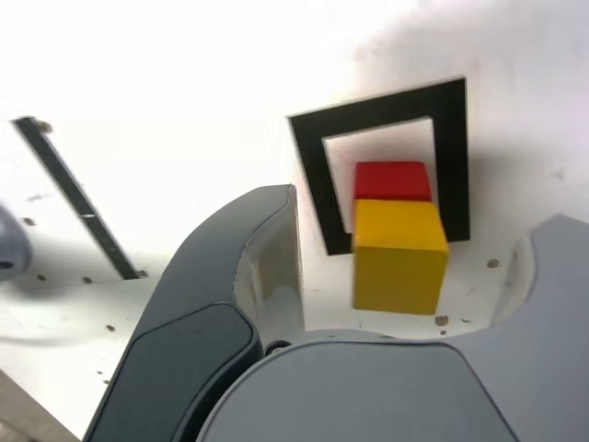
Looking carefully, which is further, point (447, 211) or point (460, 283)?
point (460, 283)

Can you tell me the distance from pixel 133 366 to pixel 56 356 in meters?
0.457

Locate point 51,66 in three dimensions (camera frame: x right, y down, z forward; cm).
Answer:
(-14.8, -9.6, 22.0)

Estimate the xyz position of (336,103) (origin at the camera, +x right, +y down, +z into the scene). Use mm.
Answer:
(25, -67, 203)

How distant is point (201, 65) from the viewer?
20.4cm

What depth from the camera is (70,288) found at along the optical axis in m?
0.343

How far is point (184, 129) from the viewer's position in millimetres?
228

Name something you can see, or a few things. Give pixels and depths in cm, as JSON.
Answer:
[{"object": "yellow cube", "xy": [399, 255], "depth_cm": 15.6}, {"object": "red cube", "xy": [392, 180], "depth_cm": 19.7}]

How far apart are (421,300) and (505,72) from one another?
4.84 inches

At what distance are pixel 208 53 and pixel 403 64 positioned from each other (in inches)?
4.19

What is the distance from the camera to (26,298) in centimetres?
36.5

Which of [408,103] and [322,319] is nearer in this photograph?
[408,103]

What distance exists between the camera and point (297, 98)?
20.5cm

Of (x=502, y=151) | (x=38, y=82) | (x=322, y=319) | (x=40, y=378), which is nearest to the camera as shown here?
(x=502, y=151)

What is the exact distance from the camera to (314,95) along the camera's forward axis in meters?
0.203

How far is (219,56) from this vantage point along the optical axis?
0.200 meters

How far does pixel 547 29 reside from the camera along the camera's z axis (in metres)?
0.167

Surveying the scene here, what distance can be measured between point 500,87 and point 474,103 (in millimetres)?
14
